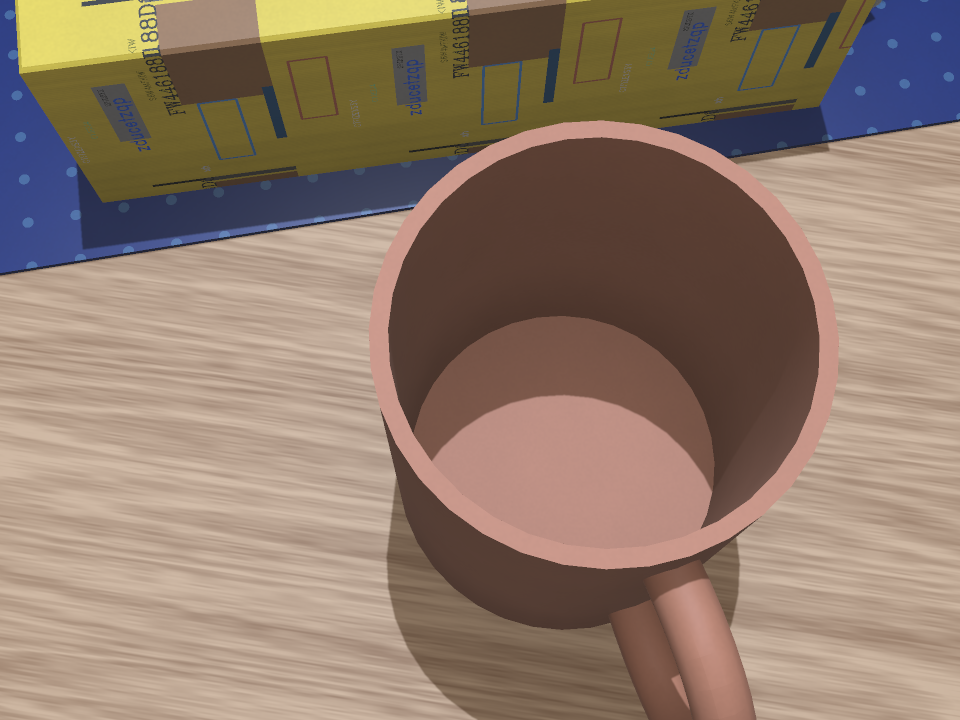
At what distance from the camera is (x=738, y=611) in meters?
0.287

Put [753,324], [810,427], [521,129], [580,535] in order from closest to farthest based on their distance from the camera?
[810,427]
[753,324]
[580,535]
[521,129]

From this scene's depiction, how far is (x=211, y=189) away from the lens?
1.025 ft

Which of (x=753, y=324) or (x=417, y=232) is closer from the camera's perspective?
(x=417, y=232)

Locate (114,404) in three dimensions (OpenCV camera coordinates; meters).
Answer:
(-0.082, 0.010, 0.298)

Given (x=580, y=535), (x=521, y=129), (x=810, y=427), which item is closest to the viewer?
(x=810, y=427)

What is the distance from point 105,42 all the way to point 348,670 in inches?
5.41

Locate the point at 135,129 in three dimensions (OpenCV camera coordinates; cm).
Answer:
(-7.3, -4.9, 27.9)

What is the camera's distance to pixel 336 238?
0.311 meters

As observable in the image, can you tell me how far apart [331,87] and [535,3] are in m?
0.047

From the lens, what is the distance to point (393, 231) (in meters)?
0.311

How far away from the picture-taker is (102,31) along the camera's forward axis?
0.254m

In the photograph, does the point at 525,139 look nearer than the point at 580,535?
Yes

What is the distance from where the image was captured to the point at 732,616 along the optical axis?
28.6 cm

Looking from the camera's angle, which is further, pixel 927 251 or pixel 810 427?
pixel 927 251

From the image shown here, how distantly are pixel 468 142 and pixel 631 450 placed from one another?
0.267 feet

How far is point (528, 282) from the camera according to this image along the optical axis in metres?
0.277

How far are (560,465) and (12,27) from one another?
17.2cm

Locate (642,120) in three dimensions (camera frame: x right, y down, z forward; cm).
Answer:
(3.8, -5.7, 31.2)

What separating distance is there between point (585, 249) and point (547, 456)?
0.174 ft

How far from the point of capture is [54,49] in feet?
0.829

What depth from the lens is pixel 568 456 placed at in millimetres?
292

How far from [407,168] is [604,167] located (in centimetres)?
9.8
